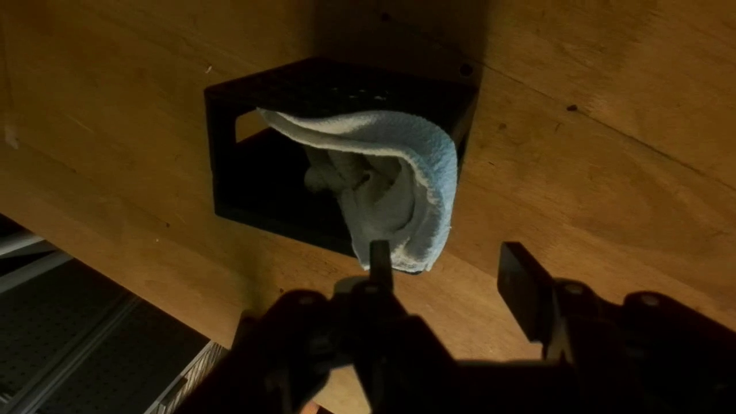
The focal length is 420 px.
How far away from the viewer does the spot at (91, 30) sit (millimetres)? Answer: 404 millimeters or so.
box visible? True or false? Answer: true
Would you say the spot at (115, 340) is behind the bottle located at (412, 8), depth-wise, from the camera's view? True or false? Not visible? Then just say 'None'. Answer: None
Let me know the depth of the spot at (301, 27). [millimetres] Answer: It's 332 millimeters away.
